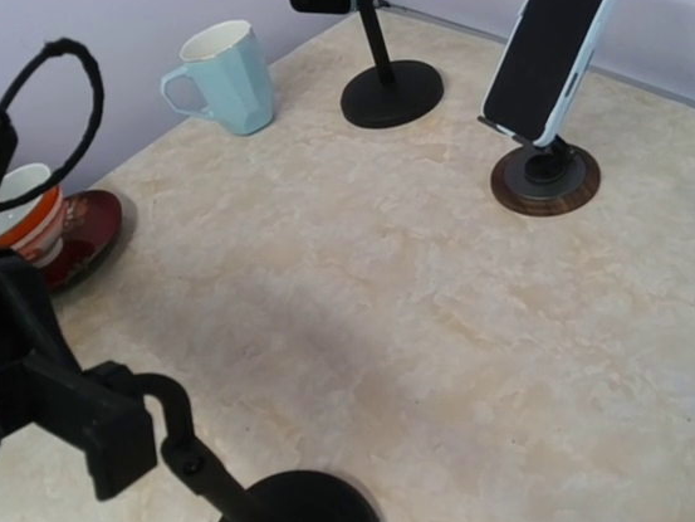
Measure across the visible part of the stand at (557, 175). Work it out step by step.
Real size ≈ 9.3 cm
Endpoints: (492, 192), (597, 166)
Apparent size = √((597 - 492)² + (192 - 166)²) = 108 px
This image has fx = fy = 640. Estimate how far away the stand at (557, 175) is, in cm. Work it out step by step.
Distance from the camera = focal length × real size / apparent size = 640 × 9.3 / 108 = 55.1 cm
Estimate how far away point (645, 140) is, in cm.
54.1
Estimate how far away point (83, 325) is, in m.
0.575
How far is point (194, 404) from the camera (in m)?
0.479
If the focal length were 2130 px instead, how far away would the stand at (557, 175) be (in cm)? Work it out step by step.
Distance from the camera = focal length × real size / apparent size = 2130 × 9.3 / 108 = 183.4 cm
